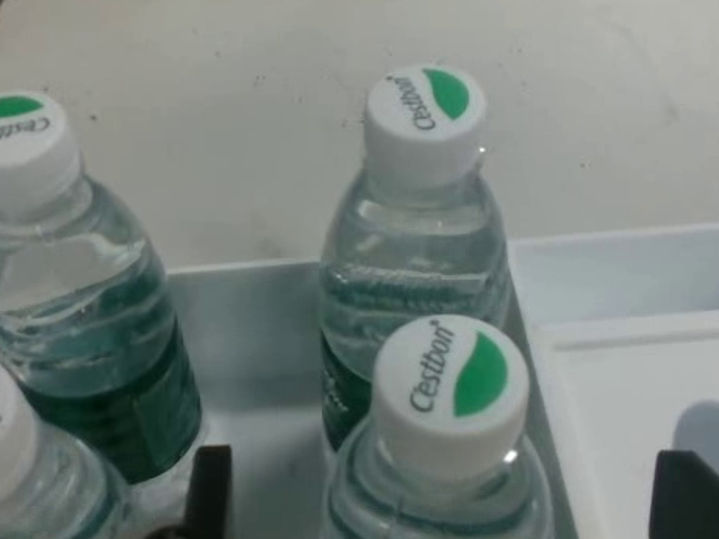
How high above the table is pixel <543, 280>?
about 62 millimetres

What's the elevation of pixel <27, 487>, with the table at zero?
about 166 millimetres

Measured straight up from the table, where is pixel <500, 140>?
about 0 millimetres

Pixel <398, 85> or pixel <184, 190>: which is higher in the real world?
pixel <398, 85>

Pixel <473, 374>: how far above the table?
about 177 millimetres

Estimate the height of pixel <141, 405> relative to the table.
about 82 millimetres

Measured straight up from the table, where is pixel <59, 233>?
about 156 millimetres

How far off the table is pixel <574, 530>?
about 78 millimetres

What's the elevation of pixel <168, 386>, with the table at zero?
about 80 millimetres

